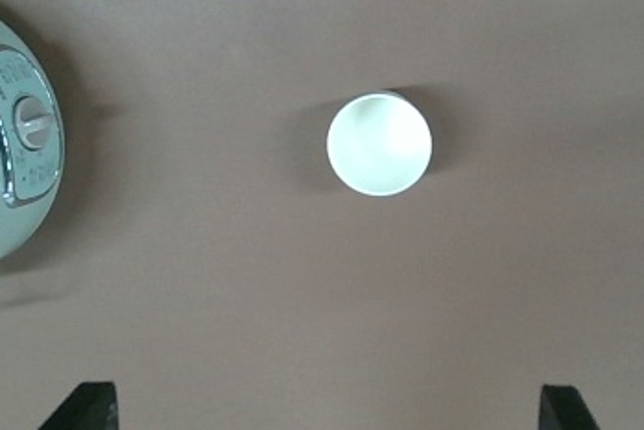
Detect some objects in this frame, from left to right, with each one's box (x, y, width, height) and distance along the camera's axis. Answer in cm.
- white round object: [13, 94, 44, 57], 53.8 cm
- white round object: [327, 92, 105, 104], 56.7 cm

